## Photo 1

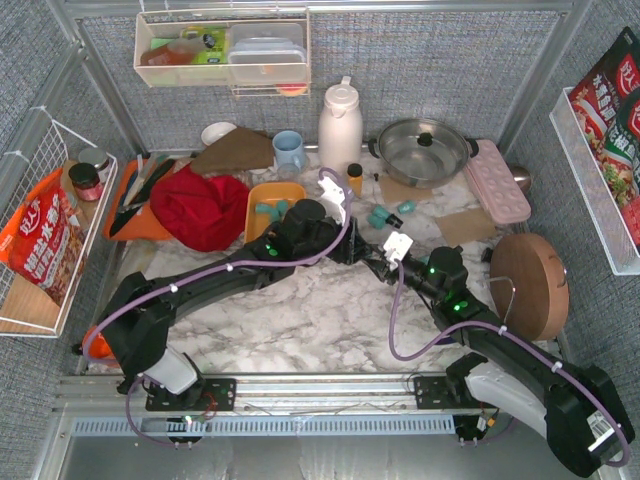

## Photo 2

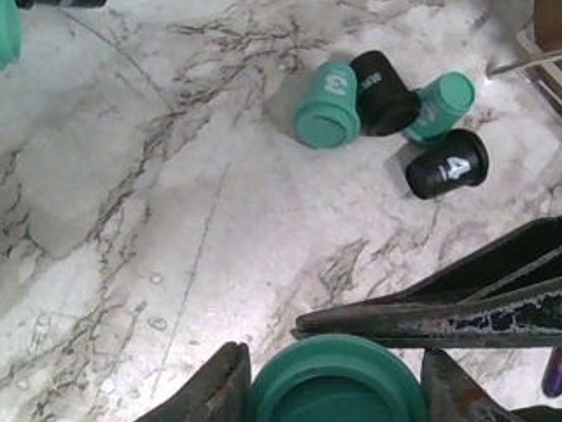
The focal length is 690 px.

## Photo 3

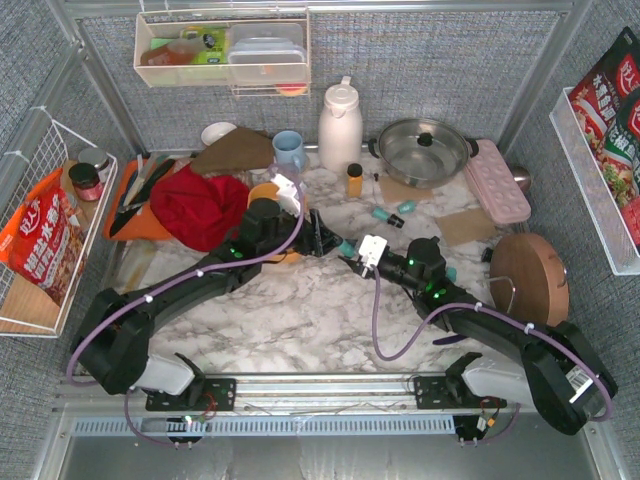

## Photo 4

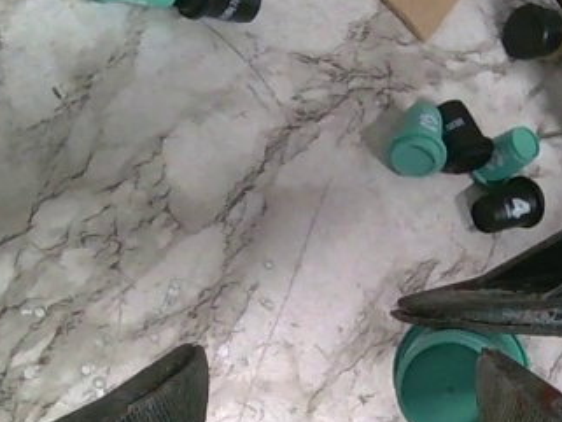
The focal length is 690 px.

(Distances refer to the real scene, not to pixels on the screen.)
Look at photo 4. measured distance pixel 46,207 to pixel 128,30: 4 in.
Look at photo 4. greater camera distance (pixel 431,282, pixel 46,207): Pixel 431,282.
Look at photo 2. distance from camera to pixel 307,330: 6 in.
